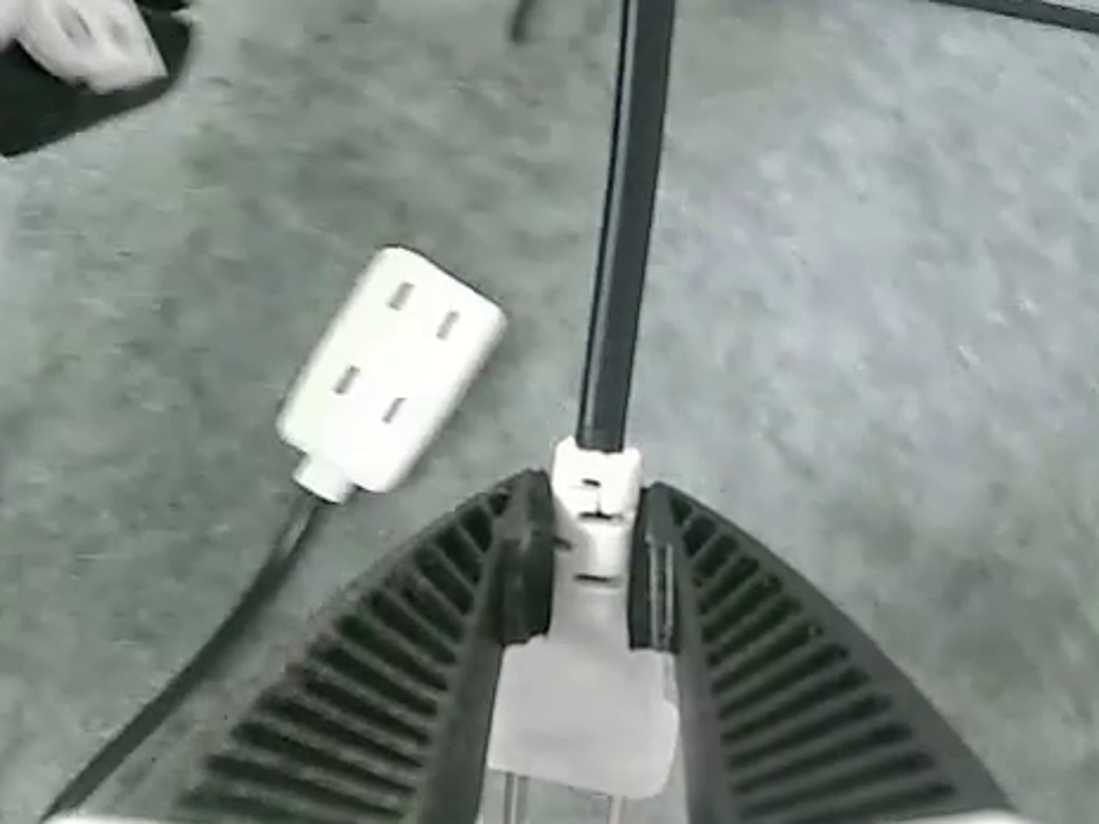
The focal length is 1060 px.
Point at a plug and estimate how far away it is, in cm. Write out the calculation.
Position in the image: (415, 335)
Endpoints: (309, 490), (451, 277)
Span in the image = sqrt((451 - 309)**2 + (490 - 277)**2) = 256 px
Actual span ~ 5.8 cm
Distance from the camera = focal length * actual span / span in the image = 1060 * 5.8 / 256 = 24.0 cm
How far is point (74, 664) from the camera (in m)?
0.23
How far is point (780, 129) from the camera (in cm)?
27.9
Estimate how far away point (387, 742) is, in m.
0.09
